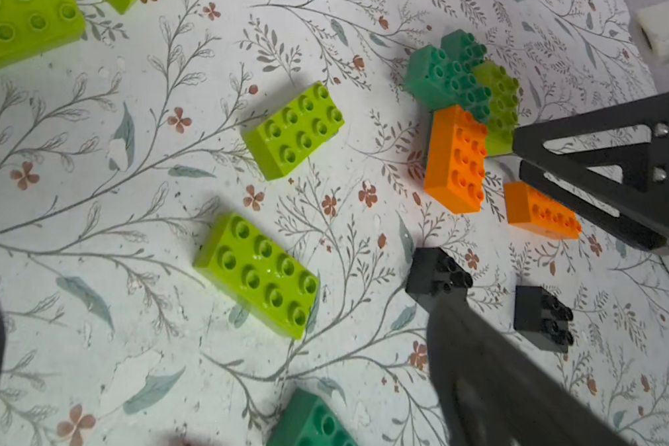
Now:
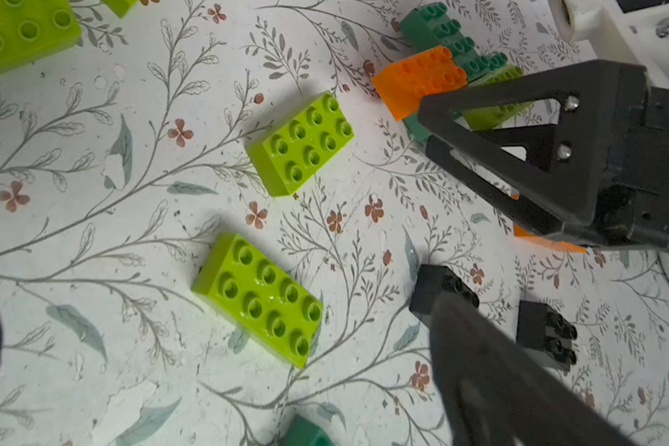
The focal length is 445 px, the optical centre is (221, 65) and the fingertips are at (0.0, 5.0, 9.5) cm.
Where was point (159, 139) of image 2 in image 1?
[160, 125]
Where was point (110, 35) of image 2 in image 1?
[112, 30]
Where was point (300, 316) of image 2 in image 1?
[297, 289]
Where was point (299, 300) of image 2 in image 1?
[295, 273]
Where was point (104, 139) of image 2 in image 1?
[108, 124]
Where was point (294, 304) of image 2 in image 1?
[291, 277]
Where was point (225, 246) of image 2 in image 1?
[223, 224]
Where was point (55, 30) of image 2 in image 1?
[62, 21]
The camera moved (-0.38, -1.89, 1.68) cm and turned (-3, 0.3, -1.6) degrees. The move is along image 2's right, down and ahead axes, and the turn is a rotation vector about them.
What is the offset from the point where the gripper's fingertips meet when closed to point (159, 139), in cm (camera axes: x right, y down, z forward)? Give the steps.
Same point in image 1: (160, 125)
Lens distortion: small
With the camera's turn undone = (160, 125) rotated by (3, -0.3, 1.6) degrees = (157, 100)
Parallax in y = 100 - 139 = -39 px
Pixels from centre = 100 - 65 = 35 px
Depth = (focal length · move down - pixels from centre · move ahead) / parallax = (445 · (-1.89) - 35 · 1.68) / (-39) = (-841.05 - 58.8) / (-39) = -899.85 / (-39) = 23.1 cm
Right of the camera ≈ -3.2 cm
Down from the camera ≈ 3.6 cm
Offset = (right, down, depth) - fingertips = (-3.2, 3.6, 23.1) - (0.0, 5.0, 9.5) = (-3.2, -1.4, 13.6) cm
Between the fingers? no
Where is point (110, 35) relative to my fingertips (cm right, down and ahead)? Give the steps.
Same point in image 1: (112, 30)
Lens distortion: small
With the camera's turn undone = (112, 30) rotated by (3, -0.3, 1.6) degrees = (110, 3)
Parallax in y = 3 - 35 = -32 px
Pixels from centre = 3 - 65 = -62 px
Depth = (focal length · move down - pixels from centre · move ahead) / parallax = (445 · (-1.89) - (-62) · 1.68) / (-32) = (-841.05 - (-104.16)) / (-32) = -736.89 / (-32) = 23.0 cm
Right of the camera ≈ -5.7 cm
Down from the camera ≈ -1.4 cm
Offset = (right, down, depth) - fingertips = (-5.7, -1.4, 23.0) - (0.0, 5.0, 9.5) = (-5.7, -6.4, 13.5) cm
Between the fingers? no
